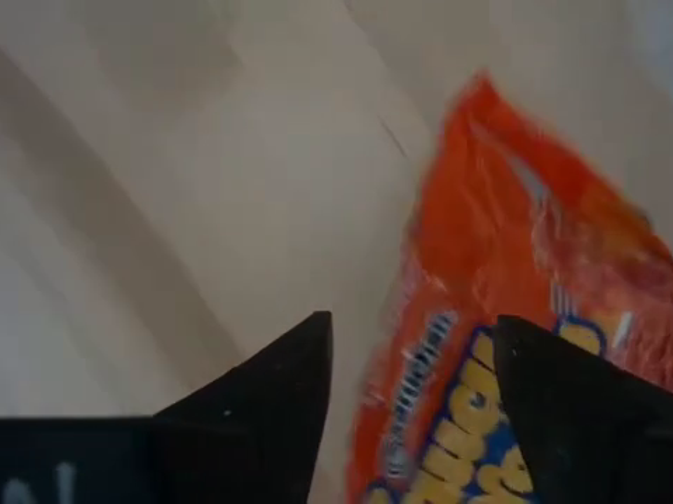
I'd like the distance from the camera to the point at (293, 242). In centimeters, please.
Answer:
17.2
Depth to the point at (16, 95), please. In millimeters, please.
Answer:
180
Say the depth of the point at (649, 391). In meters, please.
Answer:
0.063
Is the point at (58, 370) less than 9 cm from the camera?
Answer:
no
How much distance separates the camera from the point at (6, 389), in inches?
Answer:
7.2
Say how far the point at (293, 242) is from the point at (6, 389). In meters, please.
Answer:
0.123
